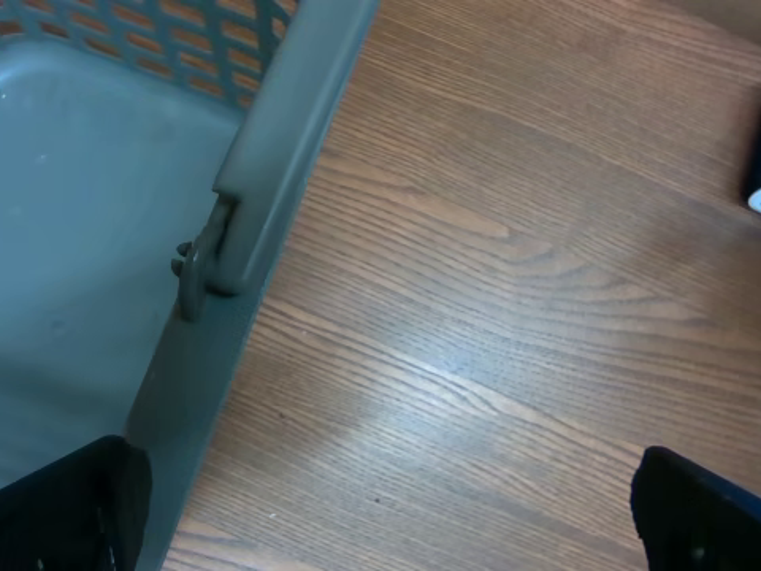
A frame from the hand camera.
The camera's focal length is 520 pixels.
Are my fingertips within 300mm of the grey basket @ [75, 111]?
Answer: No
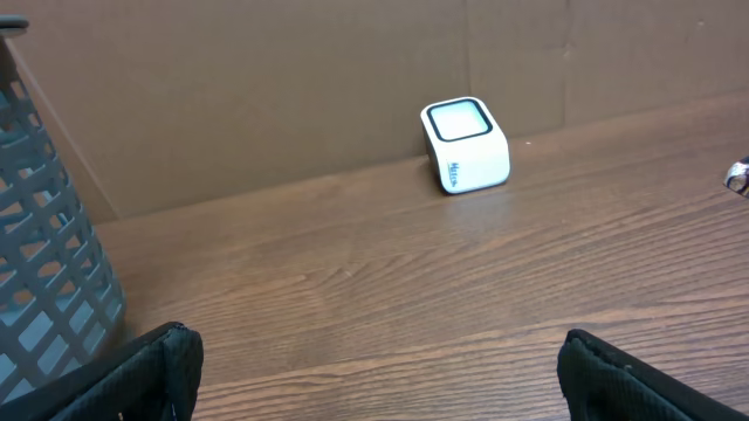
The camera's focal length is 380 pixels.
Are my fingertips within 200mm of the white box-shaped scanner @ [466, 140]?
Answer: No
